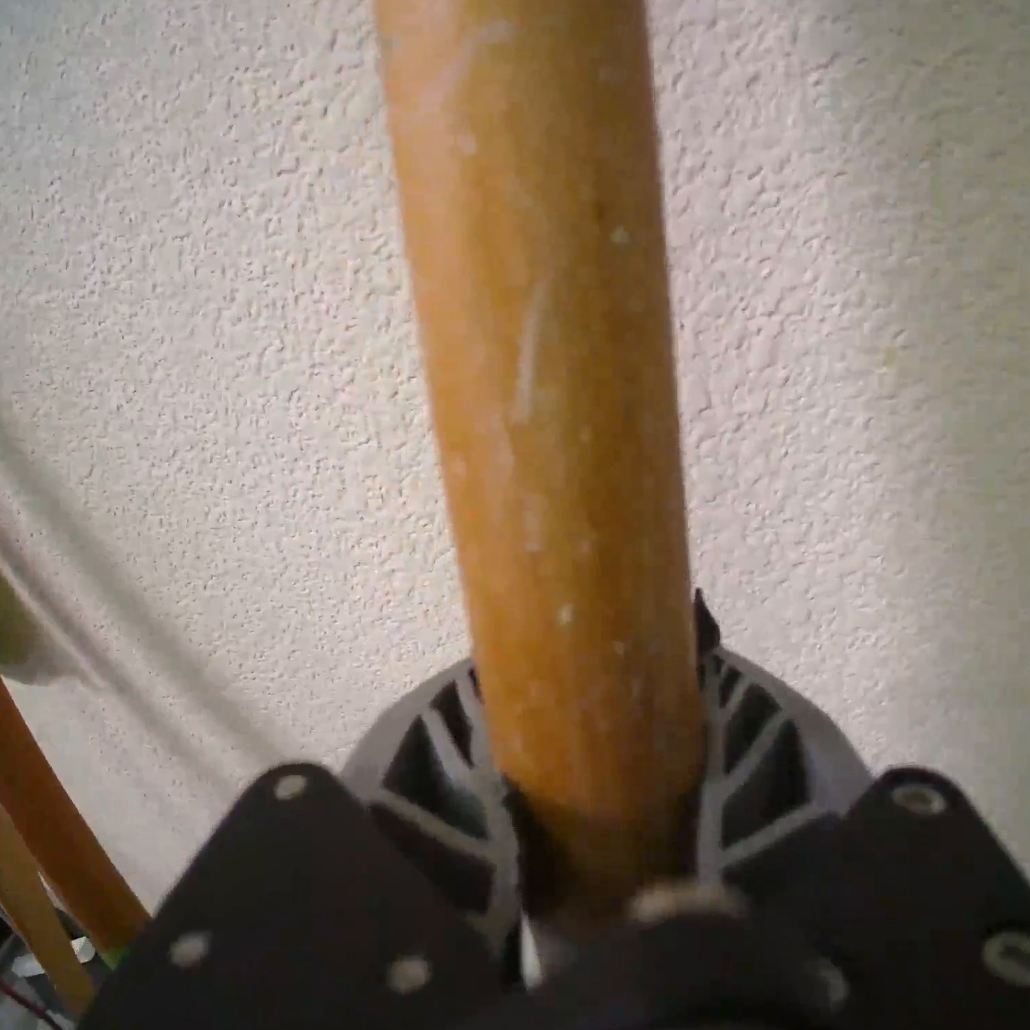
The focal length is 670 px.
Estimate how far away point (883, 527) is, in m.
0.181
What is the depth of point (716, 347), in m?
0.169
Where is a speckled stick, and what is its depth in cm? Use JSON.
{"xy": [540, 282], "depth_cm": 6.7}
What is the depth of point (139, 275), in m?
0.204
